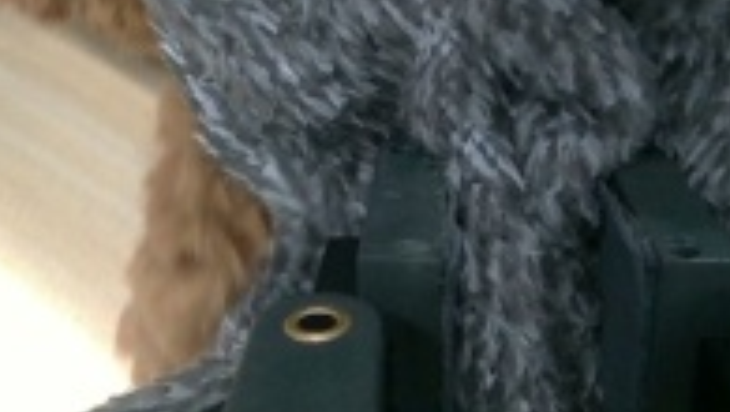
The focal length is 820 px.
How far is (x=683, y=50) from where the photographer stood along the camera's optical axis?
9.2 centimetres

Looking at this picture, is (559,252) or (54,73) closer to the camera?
(559,252)

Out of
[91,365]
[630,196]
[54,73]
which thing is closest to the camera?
[630,196]

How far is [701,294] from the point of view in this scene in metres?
0.073

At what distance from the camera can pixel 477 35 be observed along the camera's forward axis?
9.0 cm

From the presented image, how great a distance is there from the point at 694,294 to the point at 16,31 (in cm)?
19.3

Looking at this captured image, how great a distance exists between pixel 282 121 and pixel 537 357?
0.041 metres

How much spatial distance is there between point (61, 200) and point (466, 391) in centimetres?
13.6

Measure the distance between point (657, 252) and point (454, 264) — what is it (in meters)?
0.023

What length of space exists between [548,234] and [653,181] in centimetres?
1.3

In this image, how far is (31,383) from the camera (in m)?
0.181

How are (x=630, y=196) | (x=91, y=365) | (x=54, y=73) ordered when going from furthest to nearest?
(x=54, y=73) → (x=91, y=365) → (x=630, y=196)

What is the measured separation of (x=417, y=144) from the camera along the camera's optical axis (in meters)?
0.095

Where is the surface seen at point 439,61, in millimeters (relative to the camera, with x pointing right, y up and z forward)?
(9, 17, 92)

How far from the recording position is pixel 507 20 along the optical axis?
0.291 ft

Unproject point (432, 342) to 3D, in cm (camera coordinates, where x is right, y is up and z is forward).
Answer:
(0.7, -1.3, 7.9)

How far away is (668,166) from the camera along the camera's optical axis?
0.291 ft

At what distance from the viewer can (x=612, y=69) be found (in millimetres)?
89

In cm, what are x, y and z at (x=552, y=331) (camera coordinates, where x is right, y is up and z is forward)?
(2.1, -1.4, 8.9)

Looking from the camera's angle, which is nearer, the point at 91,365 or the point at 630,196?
the point at 630,196

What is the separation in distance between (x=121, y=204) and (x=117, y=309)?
0.081 feet

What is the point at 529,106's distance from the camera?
3.59 inches
